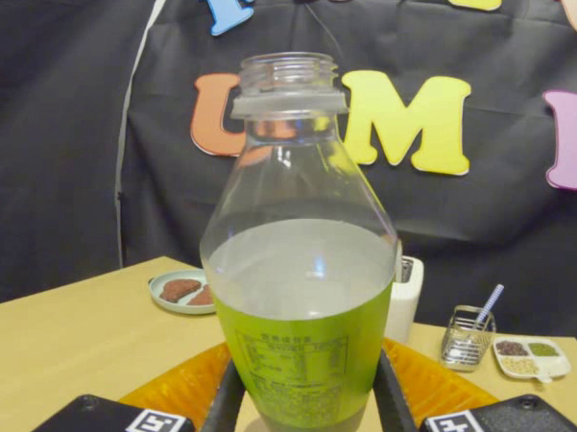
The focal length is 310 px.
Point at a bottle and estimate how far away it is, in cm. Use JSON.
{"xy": [298, 249], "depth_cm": 8.3}
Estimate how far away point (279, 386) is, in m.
0.10
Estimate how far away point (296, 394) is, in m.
0.10
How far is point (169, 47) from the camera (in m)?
0.86
